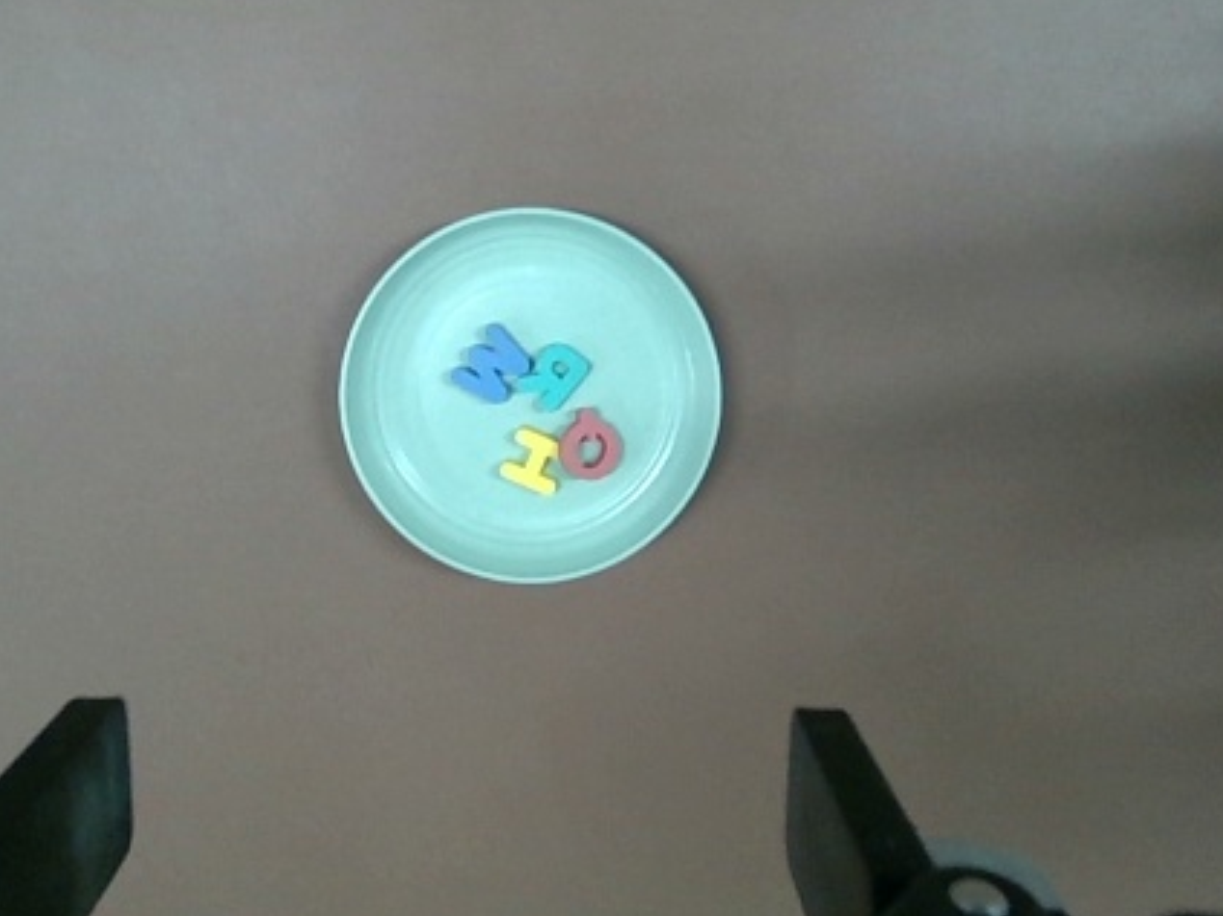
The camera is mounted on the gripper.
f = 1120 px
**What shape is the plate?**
The plate is round.

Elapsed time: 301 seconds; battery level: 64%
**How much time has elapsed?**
301 seconds

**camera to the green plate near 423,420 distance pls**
It's 0.61 metres away.

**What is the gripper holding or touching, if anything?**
Nothing; it is empty.

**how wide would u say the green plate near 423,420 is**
My estimate is 0.20 metres.

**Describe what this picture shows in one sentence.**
A pale green plate holding four colorful letter pieces sits on a plain brownish surface, with dark gripper fingers visible at the bottom of the view.

